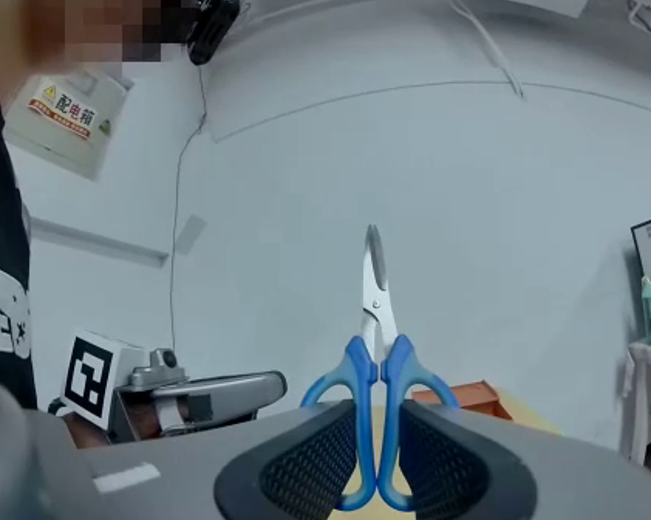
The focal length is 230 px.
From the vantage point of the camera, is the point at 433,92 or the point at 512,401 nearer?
the point at 512,401

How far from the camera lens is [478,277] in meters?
0.741

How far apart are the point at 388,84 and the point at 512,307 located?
1225 millimetres

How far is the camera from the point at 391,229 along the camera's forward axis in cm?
88.2

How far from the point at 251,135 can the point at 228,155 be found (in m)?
0.163

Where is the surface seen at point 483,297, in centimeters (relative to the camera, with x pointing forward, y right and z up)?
(71.9, 57.4, -13.1)

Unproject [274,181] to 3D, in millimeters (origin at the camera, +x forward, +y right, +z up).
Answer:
(1097, -243, 364)

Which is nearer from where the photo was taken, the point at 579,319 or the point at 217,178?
the point at 579,319

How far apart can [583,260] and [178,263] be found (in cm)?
188.8

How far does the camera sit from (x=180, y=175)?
1.162m

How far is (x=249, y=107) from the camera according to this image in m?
1.288

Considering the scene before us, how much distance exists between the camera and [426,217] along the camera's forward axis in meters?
0.852

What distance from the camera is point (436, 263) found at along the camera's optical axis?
80.1 cm

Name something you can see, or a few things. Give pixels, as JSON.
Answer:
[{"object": "scissors", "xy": [373, 307]}]

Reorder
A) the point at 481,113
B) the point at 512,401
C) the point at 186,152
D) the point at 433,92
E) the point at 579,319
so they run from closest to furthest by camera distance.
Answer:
the point at 512,401 < the point at 579,319 < the point at 481,113 < the point at 433,92 < the point at 186,152

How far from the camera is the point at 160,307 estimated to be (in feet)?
3.262

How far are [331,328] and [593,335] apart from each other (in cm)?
110.4

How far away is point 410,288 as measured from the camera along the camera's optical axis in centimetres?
81.1
